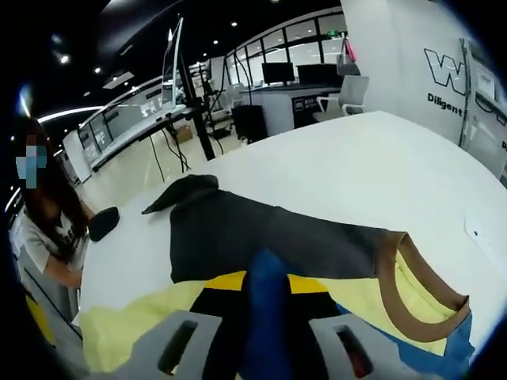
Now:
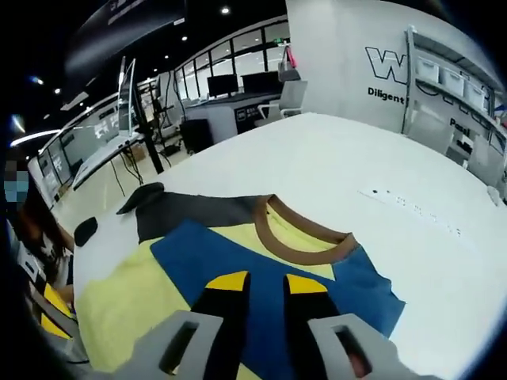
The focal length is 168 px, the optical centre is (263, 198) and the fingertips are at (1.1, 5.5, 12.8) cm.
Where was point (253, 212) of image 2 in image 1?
[375, 259]
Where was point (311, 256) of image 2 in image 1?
[434, 330]
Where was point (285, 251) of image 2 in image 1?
[412, 324]
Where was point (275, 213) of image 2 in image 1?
[402, 261]
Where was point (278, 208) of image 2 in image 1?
[406, 253]
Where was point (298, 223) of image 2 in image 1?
[425, 279]
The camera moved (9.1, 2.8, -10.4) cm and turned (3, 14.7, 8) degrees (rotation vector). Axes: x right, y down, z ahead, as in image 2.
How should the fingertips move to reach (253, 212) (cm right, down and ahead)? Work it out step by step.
Match in image 1: (375, 259)
Lens distortion: too large to triangulate
Depth by eye: about 24.6 cm
Right of the camera = (x - centre x) * depth / focal length = (253 - 263) * 24.6 / 168 = -1.5 cm
Down from the camera = (y - centre y) * depth / focal length = (212 - 198) * 24.6 / 168 = 2.1 cm
From the fingertips = (right, down, depth) - fingertips = (-1.5, 2.1, 24.6) - (1.1, 5.5, 12.8) = (-2.6, -3.4, 11.8) cm
Is that point where the fingertips would close? no
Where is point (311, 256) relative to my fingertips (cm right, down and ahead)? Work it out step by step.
Match in image 1: (434, 330)
Lens distortion: too large to triangulate
Depth by eye: about 18.3 cm
Right of the camera: about 5.7 cm
Down from the camera: about 6.9 cm
From the fingertips = (right, down, depth) - fingertips = (5.7, 6.9, 18.3) - (1.1, 5.5, 12.8) = (4.6, 1.4, 5.5) cm
Is that point where the fingertips would close? no
